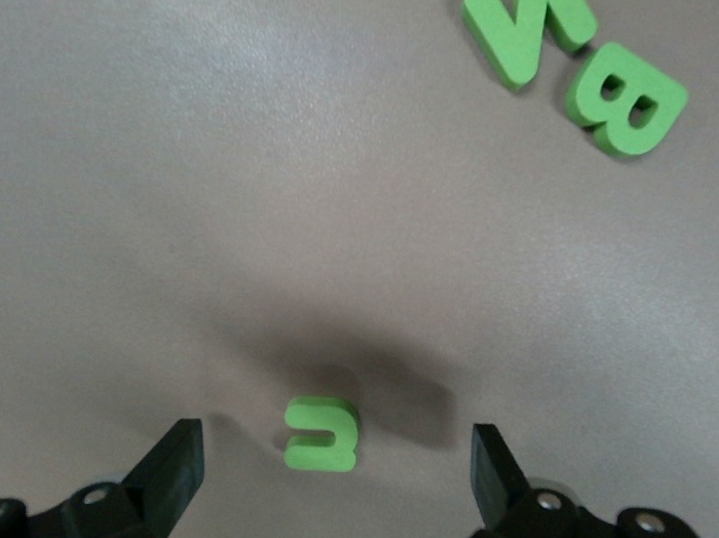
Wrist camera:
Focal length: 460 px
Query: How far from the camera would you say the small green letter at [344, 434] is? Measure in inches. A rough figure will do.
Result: Estimated at 6 in.
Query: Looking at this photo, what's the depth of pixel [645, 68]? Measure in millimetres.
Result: It's roughly 132 mm from the lens.
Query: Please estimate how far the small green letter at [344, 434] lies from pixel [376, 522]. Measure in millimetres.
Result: They're about 41 mm apart.
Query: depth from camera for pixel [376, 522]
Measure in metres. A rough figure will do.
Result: It's 0.16 m away.
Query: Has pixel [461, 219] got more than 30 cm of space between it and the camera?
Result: no
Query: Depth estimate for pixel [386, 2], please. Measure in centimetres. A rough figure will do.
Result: Depth: 14 cm.
